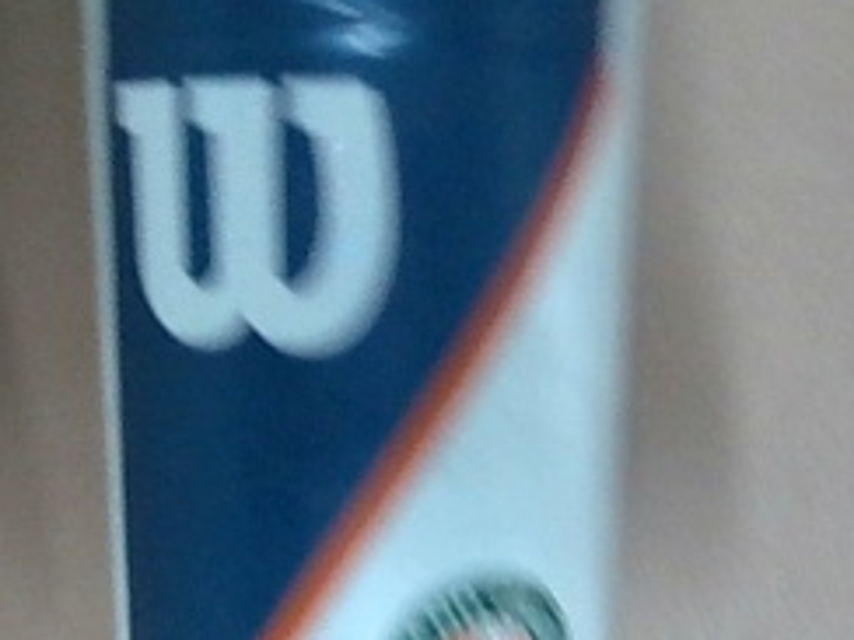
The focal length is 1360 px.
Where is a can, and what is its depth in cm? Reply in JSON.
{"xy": [358, 96], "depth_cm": 13.9}
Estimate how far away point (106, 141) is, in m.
0.155
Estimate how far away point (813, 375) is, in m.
0.224
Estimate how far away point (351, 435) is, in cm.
14.8
